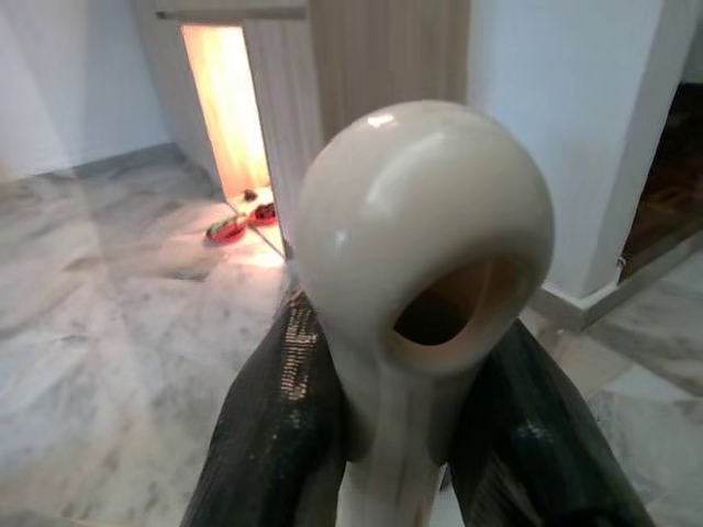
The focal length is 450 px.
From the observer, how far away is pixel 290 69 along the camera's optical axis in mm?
1065

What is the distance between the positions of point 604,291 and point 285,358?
1.31m

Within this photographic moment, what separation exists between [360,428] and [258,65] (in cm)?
130.3

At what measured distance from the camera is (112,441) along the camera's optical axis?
3.395ft

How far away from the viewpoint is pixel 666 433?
93.9cm

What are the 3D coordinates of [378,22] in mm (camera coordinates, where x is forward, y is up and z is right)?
(1001, 541, 57)

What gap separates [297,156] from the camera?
1217 millimetres

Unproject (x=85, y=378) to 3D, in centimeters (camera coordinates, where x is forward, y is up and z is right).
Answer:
(121.8, -31.8, -73.3)

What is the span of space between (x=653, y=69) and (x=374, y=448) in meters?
1.07

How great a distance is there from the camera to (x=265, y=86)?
122.5 centimetres

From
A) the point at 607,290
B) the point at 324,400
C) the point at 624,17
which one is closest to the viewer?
the point at 324,400

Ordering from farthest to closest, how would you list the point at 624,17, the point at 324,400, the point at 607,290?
the point at 607,290
the point at 624,17
the point at 324,400

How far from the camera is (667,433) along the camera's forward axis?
0.94 metres

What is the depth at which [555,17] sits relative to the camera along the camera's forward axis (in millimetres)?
954

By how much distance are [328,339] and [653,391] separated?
1.22m

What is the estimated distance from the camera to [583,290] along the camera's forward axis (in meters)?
1.14

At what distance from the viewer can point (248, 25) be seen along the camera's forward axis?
1.18 metres

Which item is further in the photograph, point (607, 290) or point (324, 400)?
point (607, 290)

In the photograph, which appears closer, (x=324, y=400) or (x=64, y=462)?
(x=324, y=400)

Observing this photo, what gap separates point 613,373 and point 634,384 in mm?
48

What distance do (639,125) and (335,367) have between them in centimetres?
108.2

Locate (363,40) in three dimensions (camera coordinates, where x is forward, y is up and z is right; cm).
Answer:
(99.9, 50.0, 2.3)
